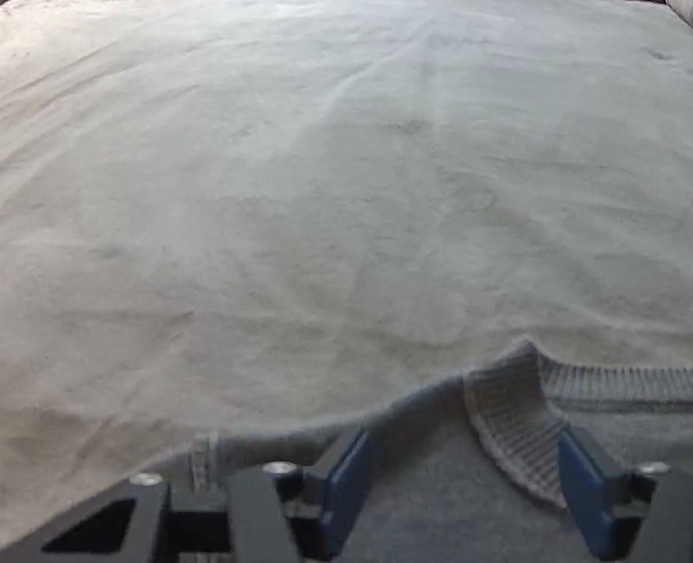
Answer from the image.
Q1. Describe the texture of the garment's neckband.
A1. Ribbed, with fine parallel ridges

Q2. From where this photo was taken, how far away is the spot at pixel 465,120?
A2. 17.4 inches.

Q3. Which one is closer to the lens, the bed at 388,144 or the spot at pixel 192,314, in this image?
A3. The spot at pixel 192,314.

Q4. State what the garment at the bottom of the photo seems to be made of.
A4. It seems to be made of a soft knitted fabric.

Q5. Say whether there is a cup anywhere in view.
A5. No, there isn't one.

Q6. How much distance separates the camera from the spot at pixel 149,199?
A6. 13.8 inches.

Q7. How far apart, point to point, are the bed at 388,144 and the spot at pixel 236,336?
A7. 8.1 inches.

